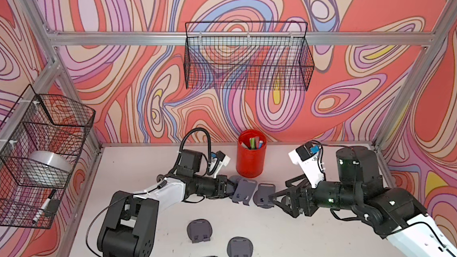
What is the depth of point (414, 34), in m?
0.916
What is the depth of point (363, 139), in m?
1.272
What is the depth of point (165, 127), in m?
1.207
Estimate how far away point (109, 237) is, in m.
0.562
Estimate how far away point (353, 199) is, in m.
0.568
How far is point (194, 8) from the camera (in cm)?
87.0
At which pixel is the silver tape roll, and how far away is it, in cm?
(50, 169), 71.0 cm
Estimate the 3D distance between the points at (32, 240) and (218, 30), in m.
0.840
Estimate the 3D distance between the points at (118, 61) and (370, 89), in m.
0.899
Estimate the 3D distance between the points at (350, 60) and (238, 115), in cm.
43.7
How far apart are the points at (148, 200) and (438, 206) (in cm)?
89.6
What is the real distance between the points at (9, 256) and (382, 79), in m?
1.284
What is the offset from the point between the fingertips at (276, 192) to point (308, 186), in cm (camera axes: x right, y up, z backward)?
5.0, 1.8, 9.0
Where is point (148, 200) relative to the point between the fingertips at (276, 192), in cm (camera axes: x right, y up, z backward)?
-27.4, -0.9, 12.7
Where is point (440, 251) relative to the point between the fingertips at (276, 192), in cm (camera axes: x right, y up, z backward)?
20.4, -7.4, 25.6
